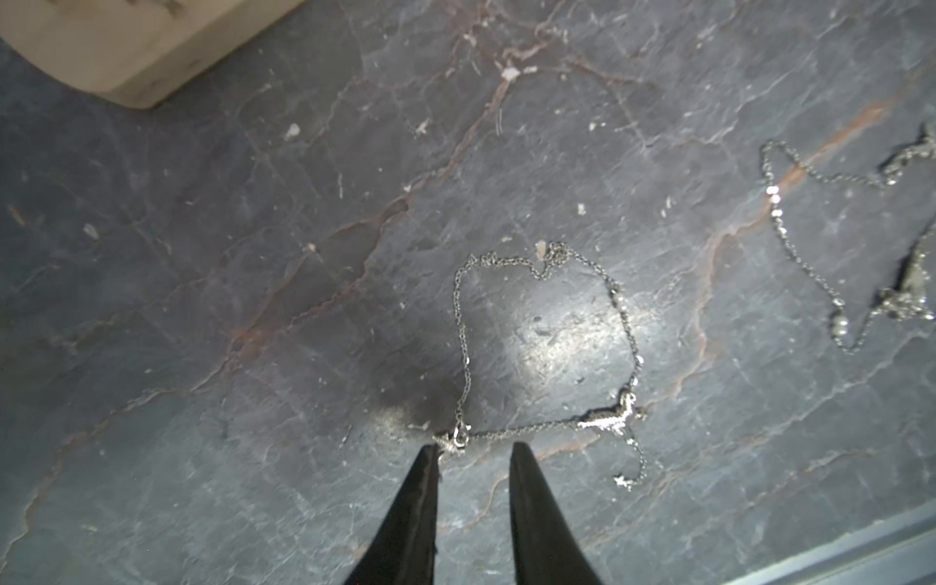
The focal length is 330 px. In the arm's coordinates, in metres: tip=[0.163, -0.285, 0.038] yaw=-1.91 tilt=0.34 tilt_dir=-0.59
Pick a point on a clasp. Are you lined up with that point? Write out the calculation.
Clasp: at (459, 437)
Spot straight below the gripper: (465, 418)
Gap right in the image ≈ -0.003 m
Gap up in the image ≈ -0.007 m
Image right, in the arm's axes = (cos(yaw), sin(yaw)) = (cos(-1.91), sin(-1.91)) = (-0.333, -0.943)
Image up, in the arm's axes = (-sin(yaw), cos(yaw)) = (0.943, -0.333)
Move = gap right · image right + gap up · image up = -0.003 · (-0.333, -0.943) + (-0.007) · (0.943, -0.333) = (-0.006, 0.005) m
New position = tip + move = (0.163, -0.285) + (-0.006, 0.005) = (0.157, -0.280) m
Length of the move = √((-0.006)² + 0.005²) = 0.008 m
Lined up (within 0.02 m)? 0.008 < 0.02, so yes
